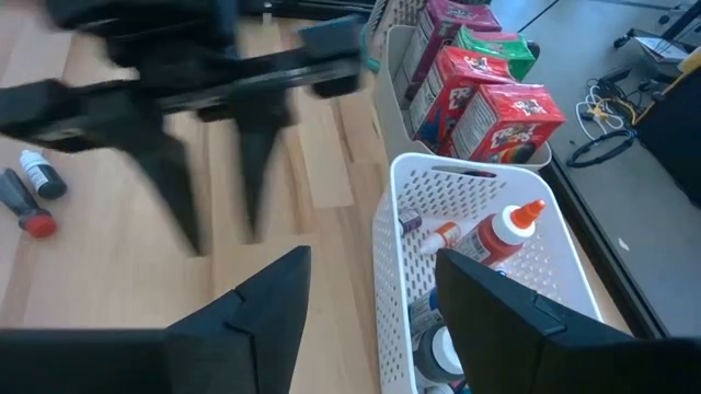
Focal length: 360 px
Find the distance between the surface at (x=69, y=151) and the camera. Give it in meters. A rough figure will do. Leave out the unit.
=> 0.19
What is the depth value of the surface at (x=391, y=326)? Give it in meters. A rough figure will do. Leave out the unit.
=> 0.25
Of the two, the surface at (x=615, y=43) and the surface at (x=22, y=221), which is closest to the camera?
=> surface at (x=22, y=221)
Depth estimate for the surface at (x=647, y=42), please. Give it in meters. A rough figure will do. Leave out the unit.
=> 2.42
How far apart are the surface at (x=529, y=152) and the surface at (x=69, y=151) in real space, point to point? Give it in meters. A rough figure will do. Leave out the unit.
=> 0.36
